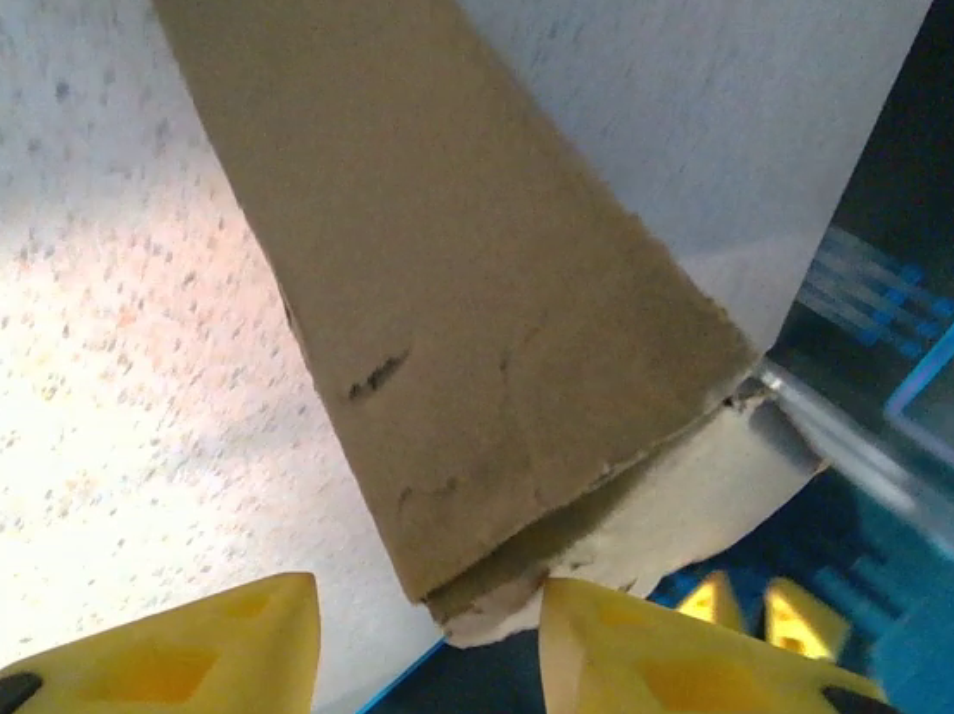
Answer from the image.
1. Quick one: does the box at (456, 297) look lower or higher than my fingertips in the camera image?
Higher.
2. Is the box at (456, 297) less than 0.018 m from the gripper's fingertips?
Nope.
